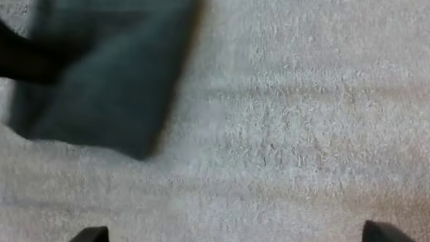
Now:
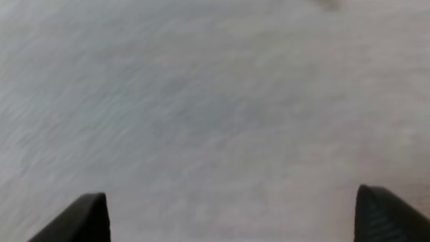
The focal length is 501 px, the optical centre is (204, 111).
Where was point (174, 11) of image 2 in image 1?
out of view
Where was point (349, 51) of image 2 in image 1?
out of view
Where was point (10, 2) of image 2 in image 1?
out of view
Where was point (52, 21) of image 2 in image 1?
out of view
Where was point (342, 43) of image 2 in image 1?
out of view
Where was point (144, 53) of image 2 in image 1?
out of view
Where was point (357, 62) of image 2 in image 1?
out of view
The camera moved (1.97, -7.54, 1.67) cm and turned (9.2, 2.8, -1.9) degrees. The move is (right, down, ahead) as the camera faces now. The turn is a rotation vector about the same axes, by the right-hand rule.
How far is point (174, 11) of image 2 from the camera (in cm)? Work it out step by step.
Match in image 1: out of view, so can't triangulate
Estimated depth ≈ 47.2 cm
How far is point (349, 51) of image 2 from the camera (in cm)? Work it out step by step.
Match in image 1: out of view, so can't triangulate
Estimated depth ≈ 39.5 cm
